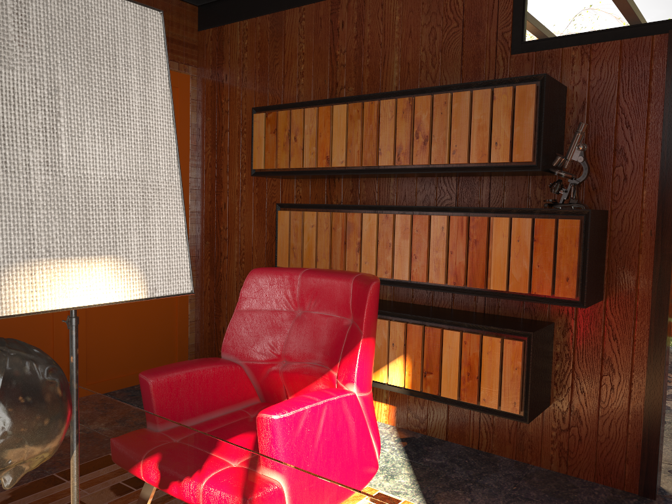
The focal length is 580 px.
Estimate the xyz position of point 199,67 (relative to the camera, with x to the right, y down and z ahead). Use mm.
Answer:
(-944, -1274, 4014)

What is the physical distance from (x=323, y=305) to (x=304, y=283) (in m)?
0.11

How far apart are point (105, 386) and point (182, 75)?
2095 mm

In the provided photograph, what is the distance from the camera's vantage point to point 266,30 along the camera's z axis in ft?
11.9

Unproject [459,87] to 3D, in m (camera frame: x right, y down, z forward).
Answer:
(0.55, -0.73, 2.57)

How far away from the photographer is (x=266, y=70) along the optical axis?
3.64 metres

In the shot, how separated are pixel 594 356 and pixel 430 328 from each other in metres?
0.72

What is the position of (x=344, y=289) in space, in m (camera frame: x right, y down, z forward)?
(0.03, 0.13, 2.03)

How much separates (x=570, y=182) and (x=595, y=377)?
2.87 feet

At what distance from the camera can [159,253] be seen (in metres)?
0.55

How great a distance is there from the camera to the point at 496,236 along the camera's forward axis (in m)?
2.47

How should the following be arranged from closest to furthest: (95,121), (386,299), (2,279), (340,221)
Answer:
(2,279) < (95,121) < (340,221) < (386,299)

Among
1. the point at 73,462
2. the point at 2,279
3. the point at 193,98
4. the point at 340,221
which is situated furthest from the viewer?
the point at 193,98

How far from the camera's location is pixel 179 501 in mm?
1075

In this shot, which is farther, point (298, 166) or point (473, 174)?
point (298, 166)

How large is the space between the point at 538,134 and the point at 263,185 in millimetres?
1849

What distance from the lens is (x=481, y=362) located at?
2.57m

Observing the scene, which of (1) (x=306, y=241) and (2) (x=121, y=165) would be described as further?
(1) (x=306, y=241)

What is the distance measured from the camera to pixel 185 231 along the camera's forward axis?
0.58 meters

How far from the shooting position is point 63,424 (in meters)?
0.60

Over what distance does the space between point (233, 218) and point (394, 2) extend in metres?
1.68

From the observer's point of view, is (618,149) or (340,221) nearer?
(618,149)

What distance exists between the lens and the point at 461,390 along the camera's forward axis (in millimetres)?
2599
